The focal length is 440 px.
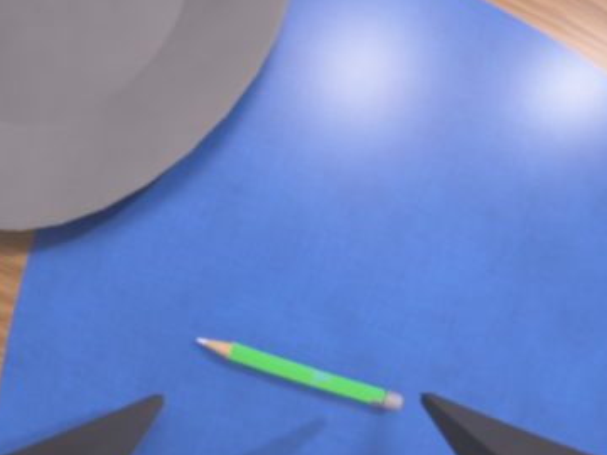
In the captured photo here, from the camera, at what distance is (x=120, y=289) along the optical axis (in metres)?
0.17

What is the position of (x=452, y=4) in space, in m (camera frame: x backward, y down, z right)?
(-0.182, -0.107, 0.070)

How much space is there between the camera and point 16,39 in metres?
0.17

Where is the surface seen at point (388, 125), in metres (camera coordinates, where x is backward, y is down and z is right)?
(-0.177, -0.043, 0.035)

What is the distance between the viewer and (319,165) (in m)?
0.17

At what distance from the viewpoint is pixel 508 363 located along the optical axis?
0.574ft

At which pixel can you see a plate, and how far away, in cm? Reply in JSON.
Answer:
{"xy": [73, 63], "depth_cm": 16.7}

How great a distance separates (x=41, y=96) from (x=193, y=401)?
149mm

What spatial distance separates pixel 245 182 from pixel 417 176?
0.07 m

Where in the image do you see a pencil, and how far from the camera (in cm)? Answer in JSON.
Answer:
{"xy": [306, 374], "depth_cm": 16.3}

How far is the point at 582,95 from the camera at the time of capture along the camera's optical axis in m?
0.18

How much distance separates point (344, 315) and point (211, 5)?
0.14 metres

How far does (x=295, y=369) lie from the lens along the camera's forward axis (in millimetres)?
163

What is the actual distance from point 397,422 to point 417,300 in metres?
0.05

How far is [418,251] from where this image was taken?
175 millimetres

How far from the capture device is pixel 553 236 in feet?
0.59
